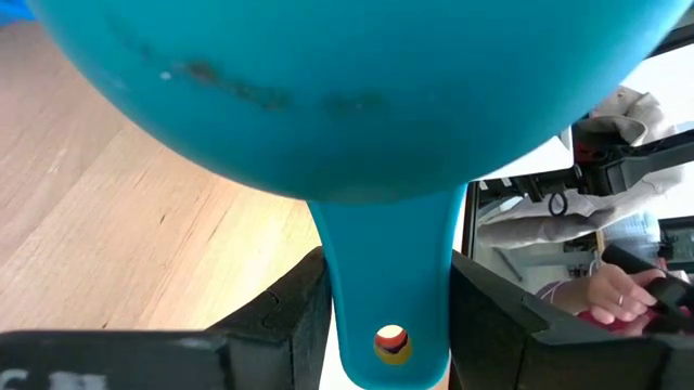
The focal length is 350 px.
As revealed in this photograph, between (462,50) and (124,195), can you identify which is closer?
(462,50)

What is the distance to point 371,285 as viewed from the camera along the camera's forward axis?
0.271 ft

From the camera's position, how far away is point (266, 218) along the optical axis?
0.201 meters

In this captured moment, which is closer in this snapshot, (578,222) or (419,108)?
(419,108)

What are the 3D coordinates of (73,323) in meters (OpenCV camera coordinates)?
(-0.099, 0.045, 0.125)

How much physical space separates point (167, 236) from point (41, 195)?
0.047 metres

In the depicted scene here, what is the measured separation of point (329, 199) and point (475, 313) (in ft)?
0.138

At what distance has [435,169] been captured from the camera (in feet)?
0.187

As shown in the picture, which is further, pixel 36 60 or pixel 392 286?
pixel 36 60

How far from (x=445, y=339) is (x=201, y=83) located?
0.080 metres

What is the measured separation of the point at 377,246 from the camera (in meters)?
0.078

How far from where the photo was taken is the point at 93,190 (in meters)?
0.137

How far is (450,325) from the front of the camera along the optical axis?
0.296 ft

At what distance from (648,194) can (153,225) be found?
3.842ft

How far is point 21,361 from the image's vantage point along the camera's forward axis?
0.036 m

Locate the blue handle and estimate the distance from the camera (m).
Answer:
(390, 293), 0.083 m

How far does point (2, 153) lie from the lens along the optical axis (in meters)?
0.119

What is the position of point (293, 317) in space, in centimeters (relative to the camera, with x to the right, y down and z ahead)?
(-1.0, 2.2, 6.3)
